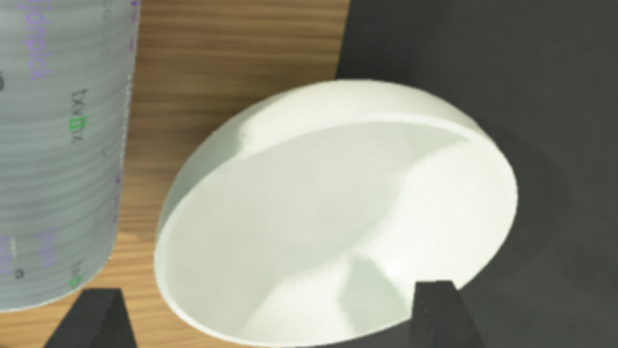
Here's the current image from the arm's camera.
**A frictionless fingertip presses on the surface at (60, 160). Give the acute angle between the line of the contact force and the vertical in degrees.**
35

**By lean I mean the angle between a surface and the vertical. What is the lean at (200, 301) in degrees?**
8

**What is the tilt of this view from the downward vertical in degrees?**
45

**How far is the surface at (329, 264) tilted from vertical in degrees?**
47

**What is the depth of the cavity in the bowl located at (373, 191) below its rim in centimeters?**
3.5

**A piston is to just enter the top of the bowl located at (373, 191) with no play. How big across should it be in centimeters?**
10.9

